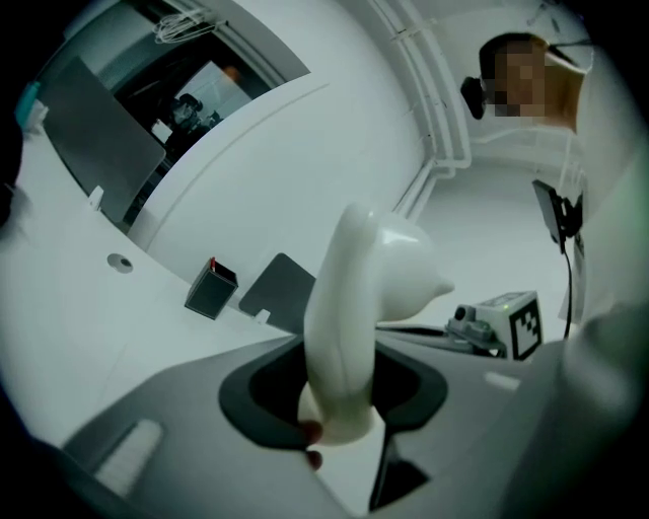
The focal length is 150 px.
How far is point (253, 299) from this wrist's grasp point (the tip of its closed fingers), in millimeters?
433

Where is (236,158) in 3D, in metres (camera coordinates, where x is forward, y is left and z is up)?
(0.492, 0.358, 0.403)

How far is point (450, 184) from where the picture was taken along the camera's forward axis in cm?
131.5

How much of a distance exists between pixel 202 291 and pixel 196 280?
0.052 meters

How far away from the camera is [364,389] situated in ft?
0.233

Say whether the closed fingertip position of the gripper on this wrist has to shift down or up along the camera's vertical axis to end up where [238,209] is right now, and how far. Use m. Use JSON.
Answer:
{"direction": "up", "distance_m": 0.261}

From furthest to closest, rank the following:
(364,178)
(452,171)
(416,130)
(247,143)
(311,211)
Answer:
(452,171)
(416,130)
(364,178)
(311,211)
(247,143)

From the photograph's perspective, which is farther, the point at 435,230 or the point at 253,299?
the point at 435,230

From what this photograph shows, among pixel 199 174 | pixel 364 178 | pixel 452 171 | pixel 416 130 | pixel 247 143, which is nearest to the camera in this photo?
pixel 199 174

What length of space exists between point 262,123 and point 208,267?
0.625 metres

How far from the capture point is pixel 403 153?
3.487 ft

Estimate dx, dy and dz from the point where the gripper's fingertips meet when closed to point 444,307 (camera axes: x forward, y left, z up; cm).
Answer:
(72.0, -76.2, -26.2)

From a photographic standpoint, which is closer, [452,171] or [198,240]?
[198,240]

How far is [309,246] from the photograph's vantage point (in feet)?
2.677

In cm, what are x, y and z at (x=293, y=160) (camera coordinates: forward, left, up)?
(62.8, 15.3, 46.0)

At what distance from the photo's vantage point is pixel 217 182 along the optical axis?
48.2 cm

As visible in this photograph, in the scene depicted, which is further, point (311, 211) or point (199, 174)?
point (311, 211)

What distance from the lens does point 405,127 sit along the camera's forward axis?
3.283ft

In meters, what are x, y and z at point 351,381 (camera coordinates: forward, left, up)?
(0.070, -0.014, -0.067)

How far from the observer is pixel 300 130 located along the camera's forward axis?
1.948ft

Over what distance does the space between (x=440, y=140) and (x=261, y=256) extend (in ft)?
6.360

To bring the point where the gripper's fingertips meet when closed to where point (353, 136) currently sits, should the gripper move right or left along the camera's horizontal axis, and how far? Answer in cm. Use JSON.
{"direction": "right", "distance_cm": 15.2}

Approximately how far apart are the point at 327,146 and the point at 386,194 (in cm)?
59.5

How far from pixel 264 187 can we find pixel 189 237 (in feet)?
1.218

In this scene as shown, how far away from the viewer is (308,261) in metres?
0.839

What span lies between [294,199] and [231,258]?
0.397 meters

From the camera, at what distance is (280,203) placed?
65.8 centimetres
